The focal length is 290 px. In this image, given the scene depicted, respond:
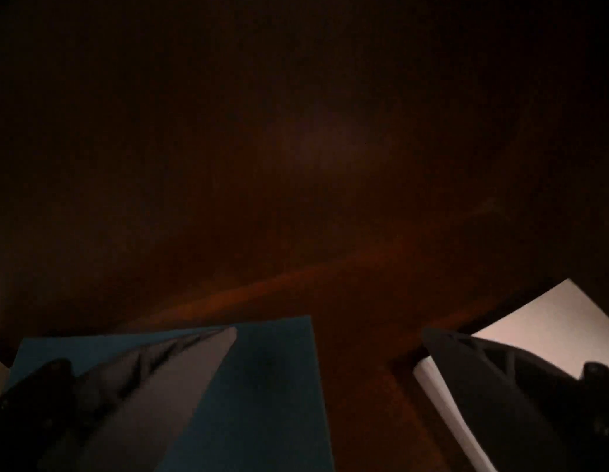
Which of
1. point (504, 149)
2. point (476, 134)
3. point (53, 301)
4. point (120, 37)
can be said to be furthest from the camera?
point (504, 149)

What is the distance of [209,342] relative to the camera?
93 mm

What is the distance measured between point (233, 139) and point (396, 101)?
124 mm

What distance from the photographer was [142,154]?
0.548 ft

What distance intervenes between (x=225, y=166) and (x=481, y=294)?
0.826ft

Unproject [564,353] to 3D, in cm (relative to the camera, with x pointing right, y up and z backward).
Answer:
(20.4, -9.1, -17.7)

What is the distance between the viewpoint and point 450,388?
0.272 feet

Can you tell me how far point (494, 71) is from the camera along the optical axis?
219 millimetres

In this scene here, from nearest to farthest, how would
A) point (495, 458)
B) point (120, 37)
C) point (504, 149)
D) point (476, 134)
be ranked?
point (495, 458)
point (120, 37)
point (476, 134)
point (504, 149)

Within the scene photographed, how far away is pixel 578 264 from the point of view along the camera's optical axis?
0.850 ft

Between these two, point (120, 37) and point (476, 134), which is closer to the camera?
point (120, 37)

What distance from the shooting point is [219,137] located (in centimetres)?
17.9

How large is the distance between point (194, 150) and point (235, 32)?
0.072 metres

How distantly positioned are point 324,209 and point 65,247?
197mm

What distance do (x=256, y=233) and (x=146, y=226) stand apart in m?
0.081

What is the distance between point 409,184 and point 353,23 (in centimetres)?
15.3

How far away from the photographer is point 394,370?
201 millimetres

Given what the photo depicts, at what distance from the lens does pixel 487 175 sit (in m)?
0.312

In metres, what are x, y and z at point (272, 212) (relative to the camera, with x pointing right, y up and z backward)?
(-0.025, 0.019, -0.230)

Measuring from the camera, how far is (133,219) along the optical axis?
189 millimetres

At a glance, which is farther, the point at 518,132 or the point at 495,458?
the point at 518,132

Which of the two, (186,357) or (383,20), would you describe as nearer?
(186,357)

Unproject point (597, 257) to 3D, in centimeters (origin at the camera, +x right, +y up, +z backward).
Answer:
(31.1, -1.9, -23.6)
